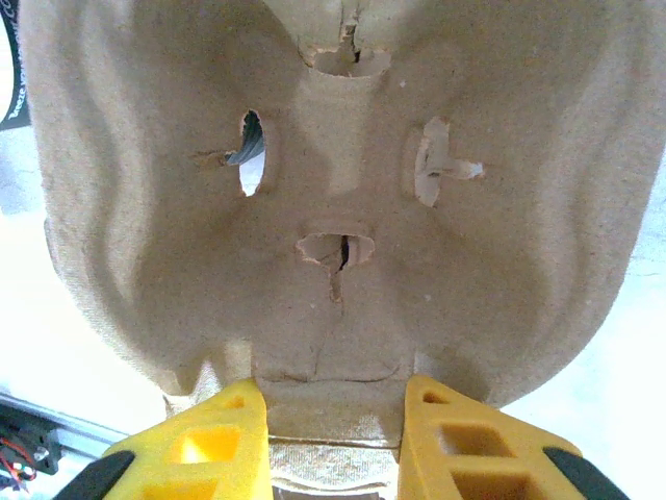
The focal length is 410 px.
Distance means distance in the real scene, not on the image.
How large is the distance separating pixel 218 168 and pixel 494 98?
0.07 metres

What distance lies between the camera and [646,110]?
0.07 metres

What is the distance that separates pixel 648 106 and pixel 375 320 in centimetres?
6.7

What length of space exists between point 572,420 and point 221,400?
27.1 cm

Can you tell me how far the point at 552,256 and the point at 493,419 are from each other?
33 millimetres

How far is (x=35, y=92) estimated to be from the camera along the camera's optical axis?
0.06 meters

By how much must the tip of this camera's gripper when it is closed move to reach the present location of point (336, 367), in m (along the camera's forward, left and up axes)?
(-0.005, 0.000, 0.010)

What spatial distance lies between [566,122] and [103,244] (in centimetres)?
8.7

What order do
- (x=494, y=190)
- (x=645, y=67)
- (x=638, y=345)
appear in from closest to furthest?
(x=645, y=67) → (x=494, y=190) → (x=638, y=345)

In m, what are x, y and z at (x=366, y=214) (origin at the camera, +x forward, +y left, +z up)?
(0.135, -0.013, 0.012)

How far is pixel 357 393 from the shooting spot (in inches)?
3.25

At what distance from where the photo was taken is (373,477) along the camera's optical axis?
83mm

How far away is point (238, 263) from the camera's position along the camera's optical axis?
11.1 centimetres

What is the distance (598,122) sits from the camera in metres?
0.07

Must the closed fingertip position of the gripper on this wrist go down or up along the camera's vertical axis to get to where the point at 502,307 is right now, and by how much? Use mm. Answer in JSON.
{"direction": "up", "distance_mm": 22}

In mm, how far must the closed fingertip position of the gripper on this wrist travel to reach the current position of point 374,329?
20

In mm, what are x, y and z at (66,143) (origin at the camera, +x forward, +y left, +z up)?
(67, 44, 18)

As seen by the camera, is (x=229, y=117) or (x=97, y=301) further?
(x=229, y=117)

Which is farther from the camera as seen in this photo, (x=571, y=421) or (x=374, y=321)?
(x=571, y=421)

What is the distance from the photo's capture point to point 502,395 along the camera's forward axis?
0.277ft

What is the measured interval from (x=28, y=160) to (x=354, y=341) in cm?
33.7

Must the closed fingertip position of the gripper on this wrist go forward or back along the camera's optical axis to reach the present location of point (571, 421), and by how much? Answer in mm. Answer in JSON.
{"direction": "forward", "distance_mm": 172}

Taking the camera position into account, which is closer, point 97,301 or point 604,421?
point 97,301

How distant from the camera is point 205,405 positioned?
3.05 inches

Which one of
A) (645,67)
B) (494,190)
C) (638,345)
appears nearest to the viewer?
(645,67)

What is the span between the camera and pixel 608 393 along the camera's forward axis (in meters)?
0.25

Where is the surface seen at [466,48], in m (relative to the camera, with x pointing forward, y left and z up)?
(0.094, -0.032, 0.047)
